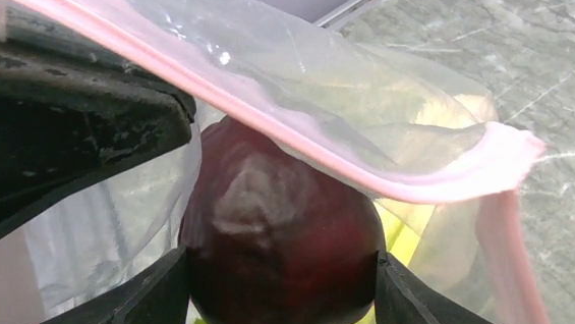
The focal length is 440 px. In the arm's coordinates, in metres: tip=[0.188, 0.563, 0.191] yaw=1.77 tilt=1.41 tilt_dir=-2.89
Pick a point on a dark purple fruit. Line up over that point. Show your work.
Dark purple fruit: pixel (281, 235)
Spot straight below the gripper: (283, 261)
Gap right in the image ≈ 0.007 m
Gap up in the image ≈ -0.001 m
Image right, in the arm's axes = (cos(yaw), sin(yaw)) = (cos(1.77), sin(1.77)) = (-0.198, 0.980)
Image up, in the arm's axes = (-sin(yaw), cos(yaw)) = (-0.980, -0.198)
Move = gap right × image right + gap up × image up = 0.007 × (-0.198, 0.980) + (-0.001) × (-0.980, -0.198) = (0.000, 0.007) m
Target = tip + move = (0.188, 0.563) + (0.000, 0.007) = (0.188, 0.570) m
Length of the move = √(0.000² + 0.007²) = 0.007 m
Lined up to begin with (within 0.02 m)? 0.007 < 0.02, so yes
